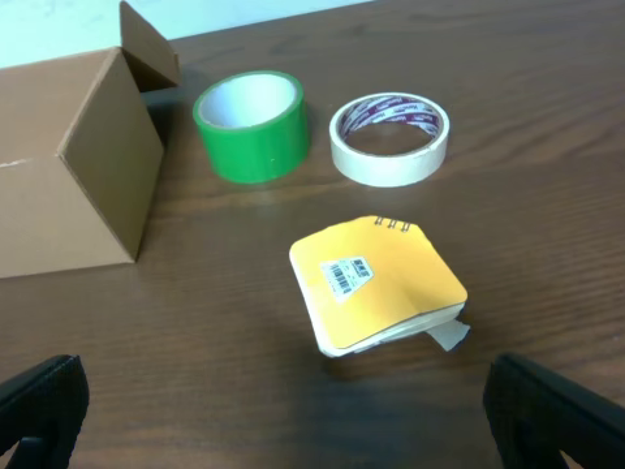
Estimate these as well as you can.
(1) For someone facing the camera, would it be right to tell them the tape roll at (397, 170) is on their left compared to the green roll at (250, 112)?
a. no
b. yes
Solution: b
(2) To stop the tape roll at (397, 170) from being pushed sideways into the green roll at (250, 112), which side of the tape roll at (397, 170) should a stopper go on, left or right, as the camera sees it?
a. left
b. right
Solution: a
